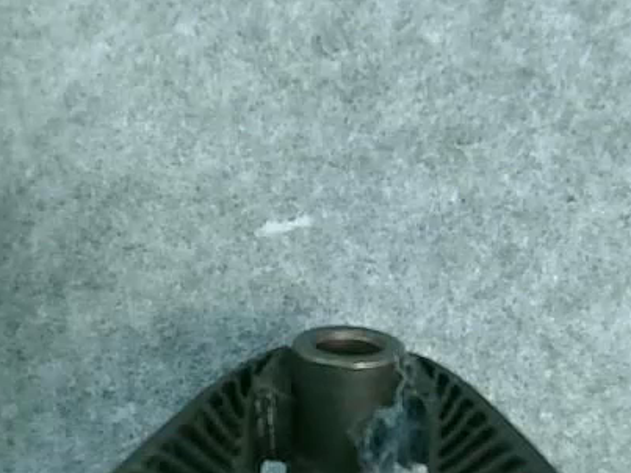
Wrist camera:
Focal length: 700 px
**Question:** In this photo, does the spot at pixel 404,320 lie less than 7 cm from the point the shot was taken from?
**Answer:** no

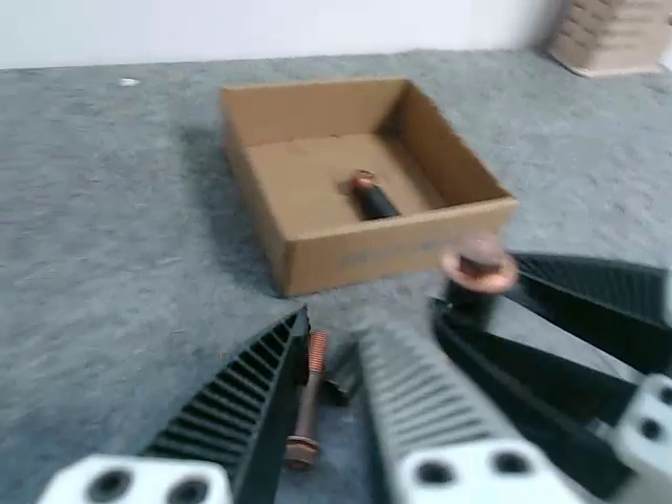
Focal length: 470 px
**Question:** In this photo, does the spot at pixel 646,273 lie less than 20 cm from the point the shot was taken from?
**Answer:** yes

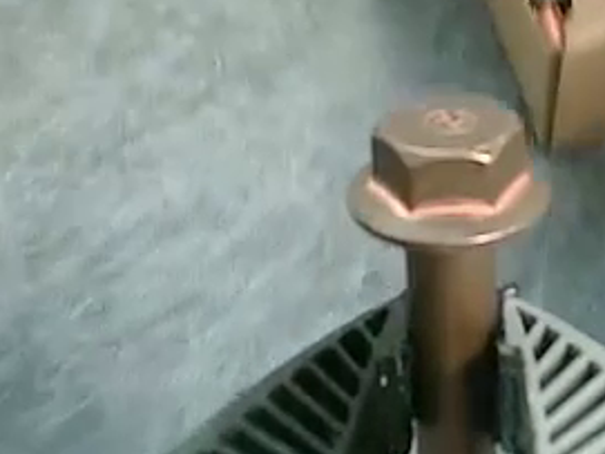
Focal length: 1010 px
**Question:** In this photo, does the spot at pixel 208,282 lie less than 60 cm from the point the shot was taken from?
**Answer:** yes

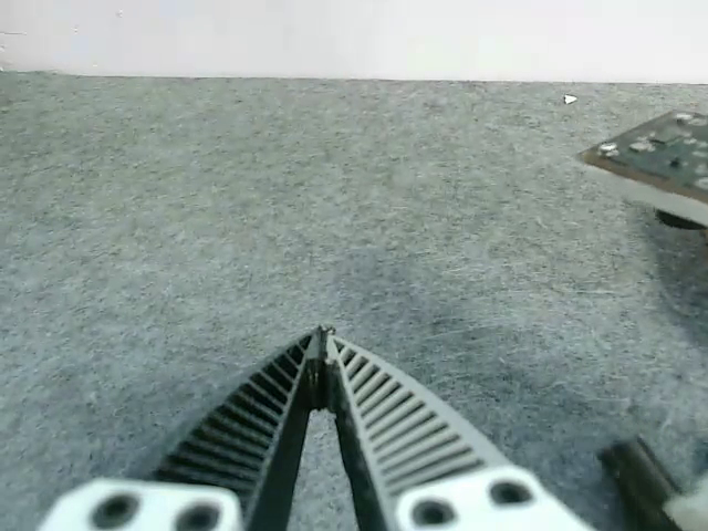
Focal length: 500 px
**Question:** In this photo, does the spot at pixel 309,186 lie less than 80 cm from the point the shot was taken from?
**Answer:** yes

